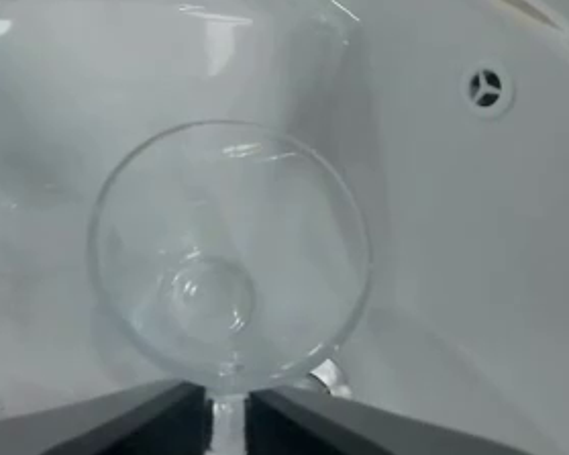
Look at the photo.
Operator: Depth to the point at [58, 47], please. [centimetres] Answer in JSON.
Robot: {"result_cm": 13.9}
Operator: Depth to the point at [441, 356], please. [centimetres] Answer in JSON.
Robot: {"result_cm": 15.2}
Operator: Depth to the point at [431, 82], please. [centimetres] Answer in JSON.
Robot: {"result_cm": 15.3}
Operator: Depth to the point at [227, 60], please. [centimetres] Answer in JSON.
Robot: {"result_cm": 17.8}
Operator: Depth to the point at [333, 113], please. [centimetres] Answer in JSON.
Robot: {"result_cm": 20.8}
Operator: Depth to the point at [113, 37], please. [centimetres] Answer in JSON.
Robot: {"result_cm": 15.1}
